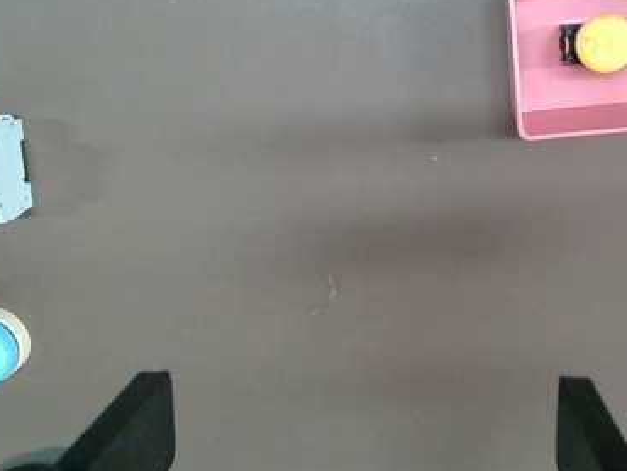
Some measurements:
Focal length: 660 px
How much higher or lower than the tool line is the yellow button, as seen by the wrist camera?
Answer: up by 10.0 cm
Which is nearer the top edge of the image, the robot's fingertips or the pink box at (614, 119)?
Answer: the pink box at (614, 119)
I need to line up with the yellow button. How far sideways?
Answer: right by 13.9 cm
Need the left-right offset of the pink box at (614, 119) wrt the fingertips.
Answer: right by 16.1 cm
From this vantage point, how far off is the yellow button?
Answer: approximately 43.0 cm
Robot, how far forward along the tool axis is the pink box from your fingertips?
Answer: approximately 32.4 cm
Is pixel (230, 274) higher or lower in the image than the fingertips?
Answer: higher
